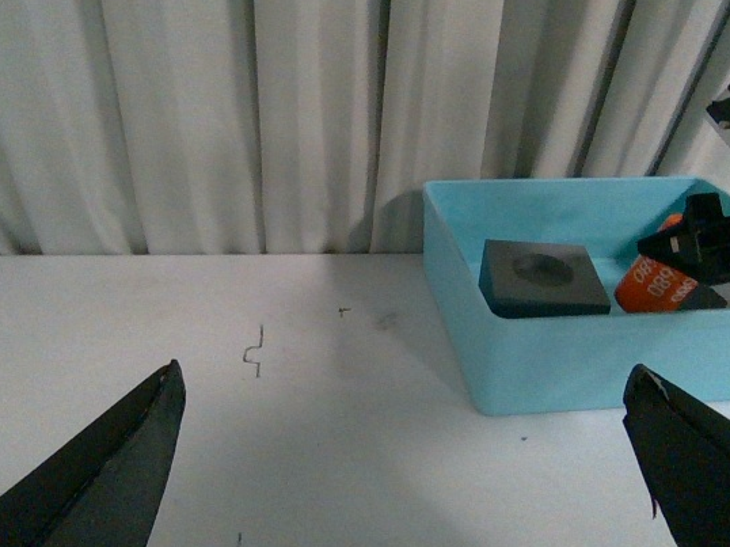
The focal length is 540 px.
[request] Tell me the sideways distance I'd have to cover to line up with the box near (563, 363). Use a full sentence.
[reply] The left/right gap between the gripper fingers and the box near (563, 363) measures 5.9in right.
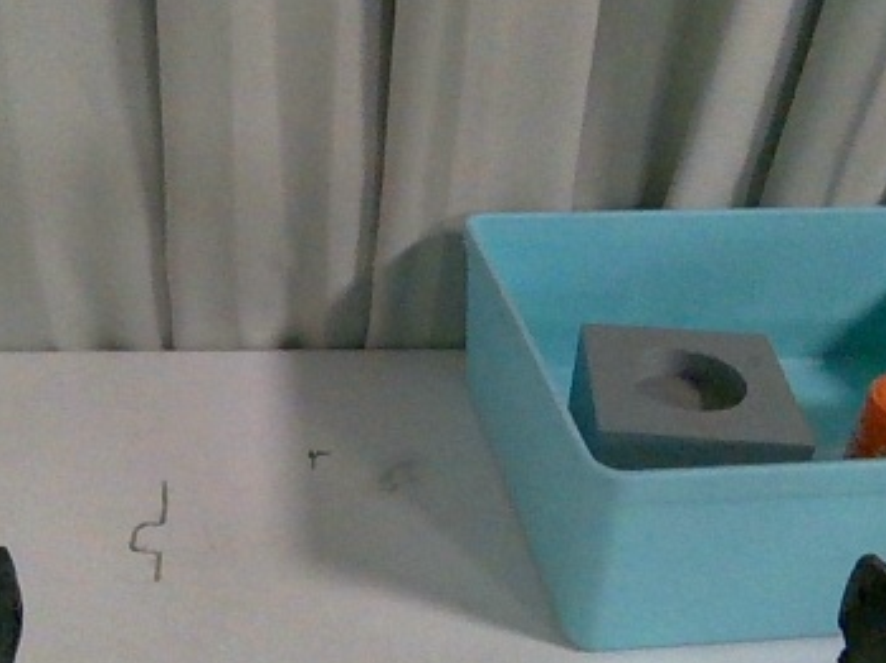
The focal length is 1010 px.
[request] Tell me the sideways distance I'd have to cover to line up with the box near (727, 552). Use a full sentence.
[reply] The left/right gap between the gripper fingers and the box near (727, 552) measures 6.0in right.
